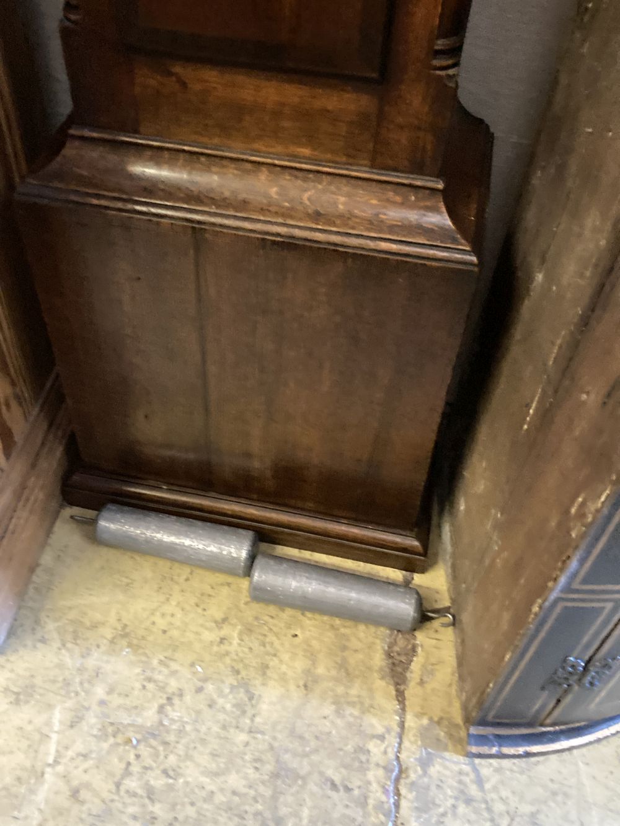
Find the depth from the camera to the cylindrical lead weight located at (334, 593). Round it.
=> 108 centimeters.
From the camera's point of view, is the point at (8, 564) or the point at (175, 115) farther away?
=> The point at (8, 564), I'd say.
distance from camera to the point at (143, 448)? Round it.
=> I'd say 111 centimeters.
